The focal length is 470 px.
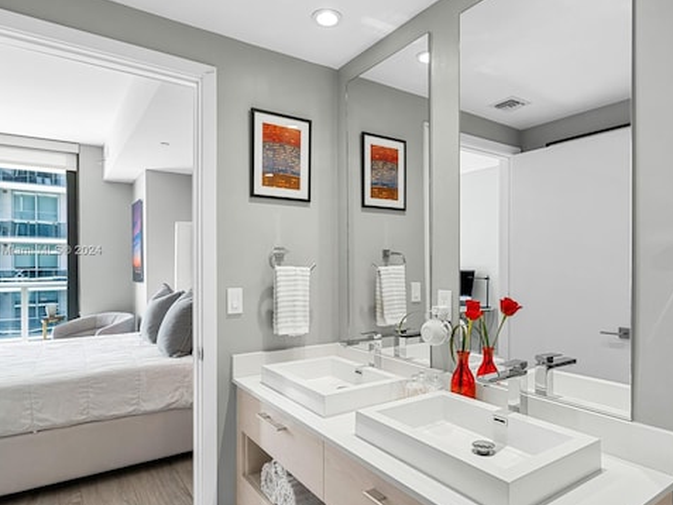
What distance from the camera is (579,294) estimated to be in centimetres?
140

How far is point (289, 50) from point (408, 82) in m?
0.64

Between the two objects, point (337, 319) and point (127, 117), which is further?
point (127, 117)

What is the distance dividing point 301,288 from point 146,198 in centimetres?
337

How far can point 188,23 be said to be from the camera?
6.84 ft

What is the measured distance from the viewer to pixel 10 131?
15.0 feet

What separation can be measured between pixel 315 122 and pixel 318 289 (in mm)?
859

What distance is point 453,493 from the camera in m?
1.09

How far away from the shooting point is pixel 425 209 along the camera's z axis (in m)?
1.94

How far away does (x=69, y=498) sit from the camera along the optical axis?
2812 mm

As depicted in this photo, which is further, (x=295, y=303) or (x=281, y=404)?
(x=295, y=303)

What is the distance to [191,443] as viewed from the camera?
128 inches

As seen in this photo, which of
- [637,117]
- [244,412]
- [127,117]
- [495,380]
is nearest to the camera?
[637,117]

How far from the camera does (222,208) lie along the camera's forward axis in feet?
7.18

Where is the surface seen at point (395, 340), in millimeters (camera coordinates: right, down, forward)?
(270, 396, 2108)

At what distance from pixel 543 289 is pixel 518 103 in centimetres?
65

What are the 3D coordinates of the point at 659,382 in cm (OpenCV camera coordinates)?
(83, 34, 115)

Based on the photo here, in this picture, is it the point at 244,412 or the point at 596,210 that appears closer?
the point at 596,210

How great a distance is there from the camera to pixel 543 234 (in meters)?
1.53

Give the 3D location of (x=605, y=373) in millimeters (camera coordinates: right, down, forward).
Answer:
(782, 350, 1314)

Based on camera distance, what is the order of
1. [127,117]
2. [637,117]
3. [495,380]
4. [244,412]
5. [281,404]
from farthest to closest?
[127,117] → [244,412] → [281,404] → [495,380] → [637,117]

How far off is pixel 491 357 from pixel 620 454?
0.48 metres

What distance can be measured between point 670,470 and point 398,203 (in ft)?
4.49
